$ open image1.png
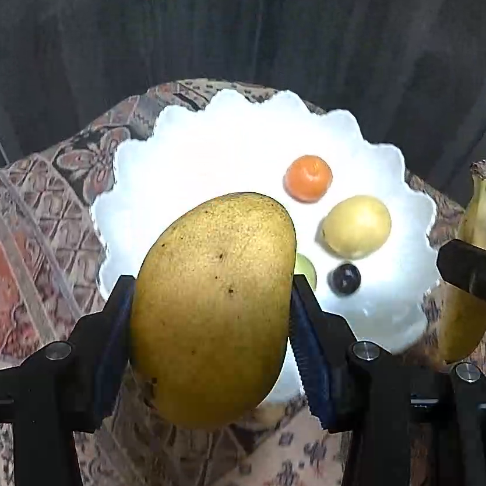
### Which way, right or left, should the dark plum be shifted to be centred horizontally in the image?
left

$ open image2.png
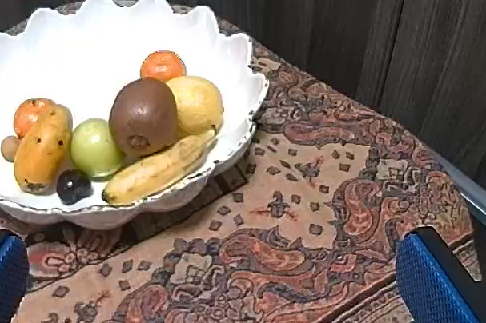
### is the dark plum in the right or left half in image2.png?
left

